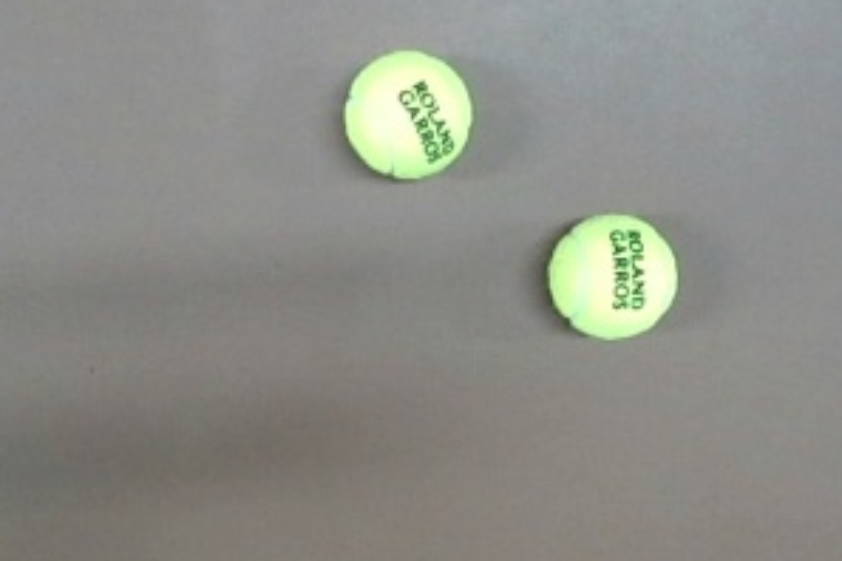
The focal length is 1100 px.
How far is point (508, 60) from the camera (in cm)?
62.4
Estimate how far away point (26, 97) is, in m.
0.63
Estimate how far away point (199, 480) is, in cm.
66.8
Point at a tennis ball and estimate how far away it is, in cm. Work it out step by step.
Location: (406, 117)
Opposite edges: (344, 114), (472, 114)
Size in pixels = 472 - 344 = 128 px
Physical size ≈ 6.8 cm
Depth = focal length * physical size / size in pixels = 1100 * 6.8 / 128 = 58.4 cm
